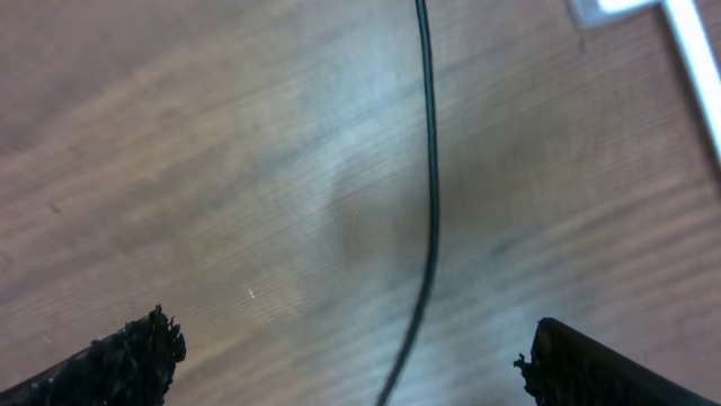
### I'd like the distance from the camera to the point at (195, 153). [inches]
About 8.2 in.

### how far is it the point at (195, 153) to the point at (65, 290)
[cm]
They're about 13.6 cm apart.

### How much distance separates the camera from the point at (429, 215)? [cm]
That's 19.4 cm.

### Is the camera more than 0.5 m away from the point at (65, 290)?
no

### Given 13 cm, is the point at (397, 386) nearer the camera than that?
no

